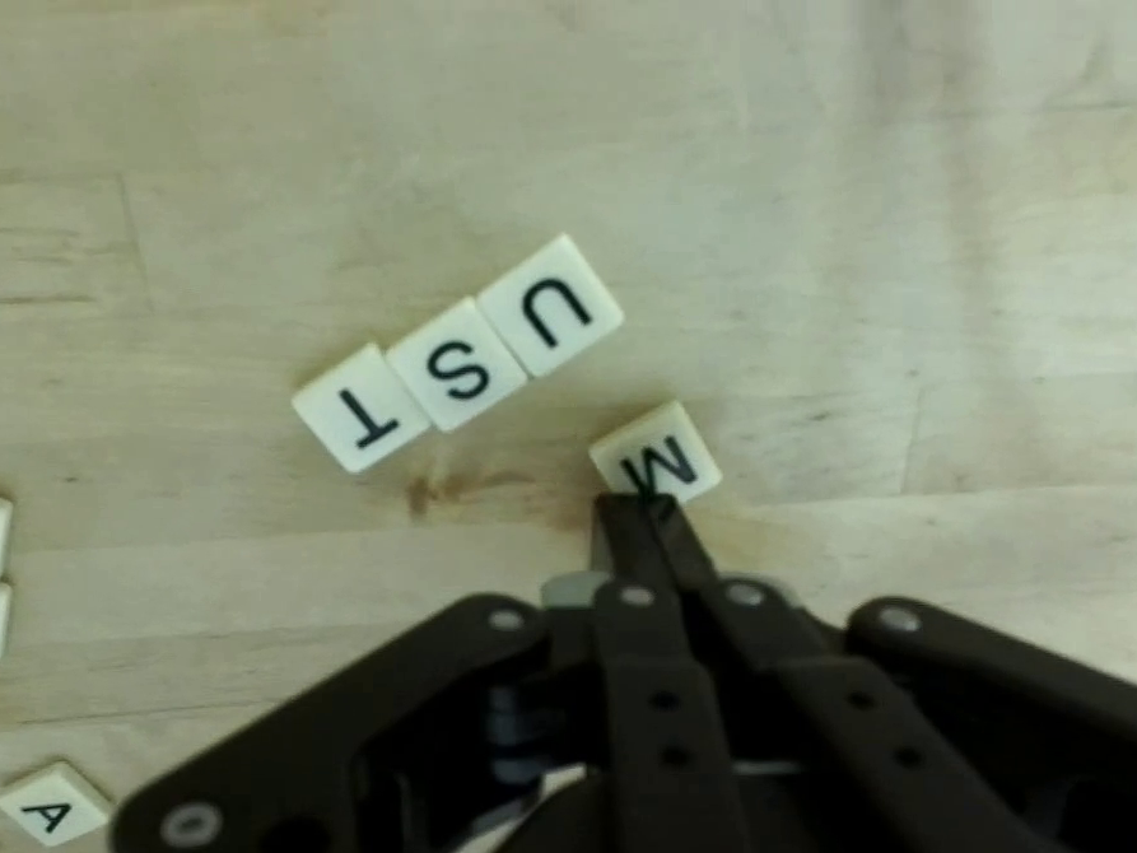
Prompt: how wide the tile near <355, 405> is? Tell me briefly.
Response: Just about 1.9 cm.

